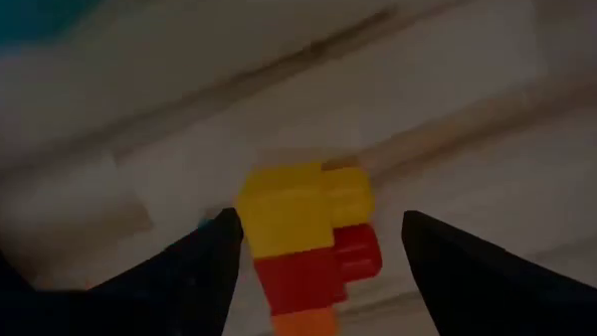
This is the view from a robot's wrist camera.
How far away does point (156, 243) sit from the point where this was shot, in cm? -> About 18.5 centimeters.
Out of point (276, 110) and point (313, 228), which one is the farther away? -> Point (276, 110).
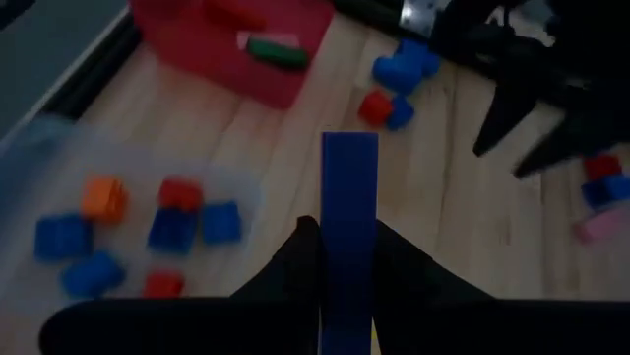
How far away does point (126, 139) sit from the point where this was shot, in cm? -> About 30.8 centimeters.
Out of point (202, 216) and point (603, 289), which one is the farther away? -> Point (603, 289).
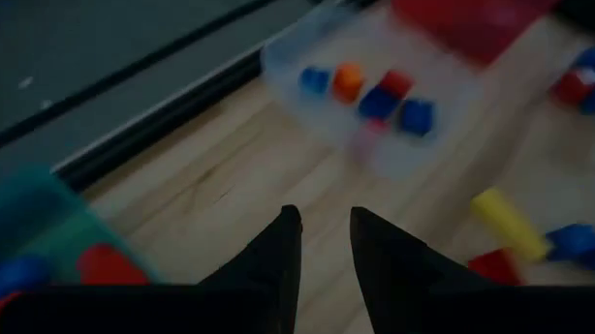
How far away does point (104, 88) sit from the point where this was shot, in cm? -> About 140.8 centimeters.
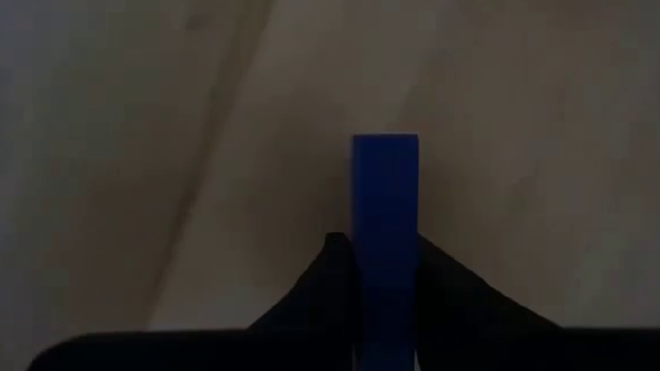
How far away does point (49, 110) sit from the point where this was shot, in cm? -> About 10.5 centimeters.
